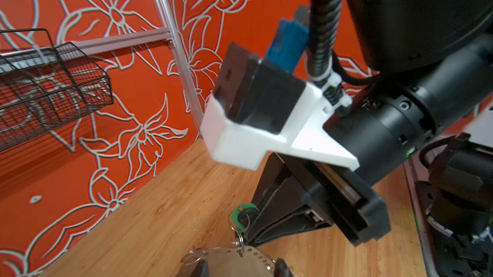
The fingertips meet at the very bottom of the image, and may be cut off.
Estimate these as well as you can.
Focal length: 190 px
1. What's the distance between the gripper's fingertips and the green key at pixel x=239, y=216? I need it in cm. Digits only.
6.1
